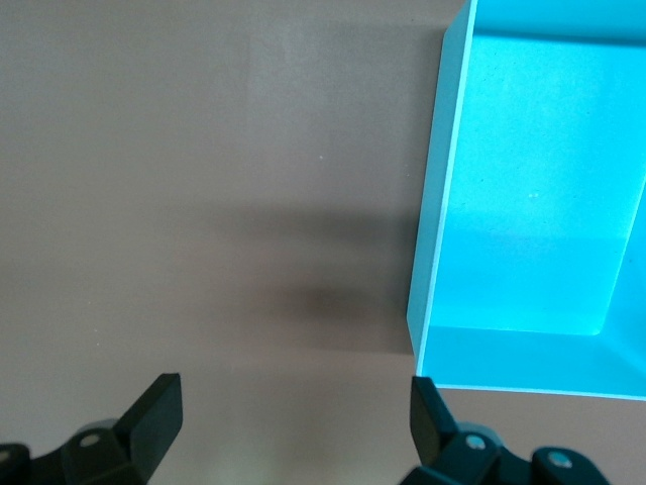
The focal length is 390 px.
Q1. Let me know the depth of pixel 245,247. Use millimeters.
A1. 411 mm

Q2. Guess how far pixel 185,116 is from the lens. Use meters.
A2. 0.376 m

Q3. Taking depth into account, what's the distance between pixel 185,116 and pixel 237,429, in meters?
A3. 0.365 m

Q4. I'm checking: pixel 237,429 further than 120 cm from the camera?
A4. no

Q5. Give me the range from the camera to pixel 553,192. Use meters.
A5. 0.392 m

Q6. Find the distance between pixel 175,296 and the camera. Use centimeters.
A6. 42.7 cm

